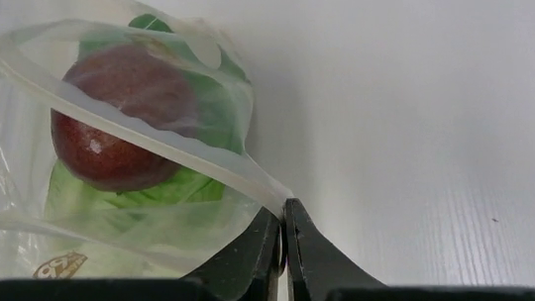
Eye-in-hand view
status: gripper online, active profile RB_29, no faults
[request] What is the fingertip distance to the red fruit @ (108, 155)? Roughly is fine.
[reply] 3 inches
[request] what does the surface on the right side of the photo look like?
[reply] it's a plain, pale whitish-grey surface with a bit of a sheen.
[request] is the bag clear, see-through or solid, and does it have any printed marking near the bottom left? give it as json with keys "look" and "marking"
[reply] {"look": "see-through, slightly cloudy", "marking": "small brown print"}
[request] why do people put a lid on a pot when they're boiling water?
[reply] the lid traps heat, so the water boils faster and uses less energy.
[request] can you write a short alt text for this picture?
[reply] a dark gripper at the edge of a translucent bag holding a round dark red item and some leafy greens.
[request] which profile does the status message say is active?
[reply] profile RB_29
